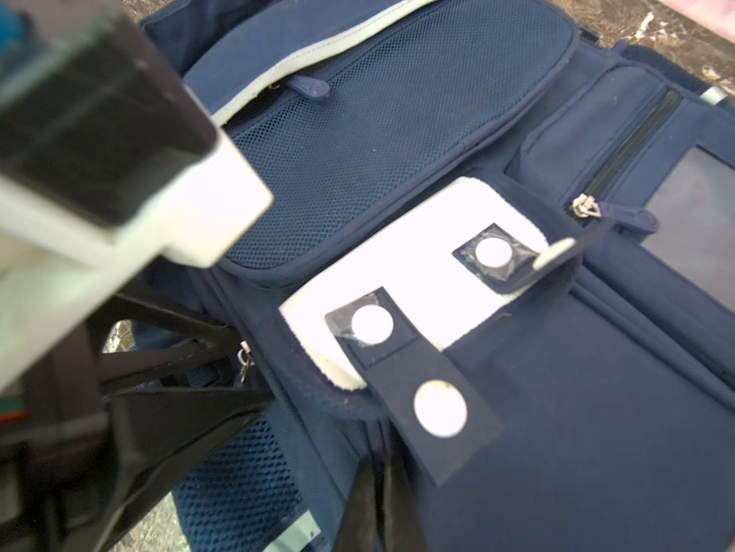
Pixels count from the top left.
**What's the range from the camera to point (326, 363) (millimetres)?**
103 mm

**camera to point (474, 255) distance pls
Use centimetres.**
12.0 cm

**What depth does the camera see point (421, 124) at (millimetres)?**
153 mm

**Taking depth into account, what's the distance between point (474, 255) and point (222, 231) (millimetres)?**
89 mm

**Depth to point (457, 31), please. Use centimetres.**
17.7 cm

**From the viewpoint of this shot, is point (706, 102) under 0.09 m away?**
no

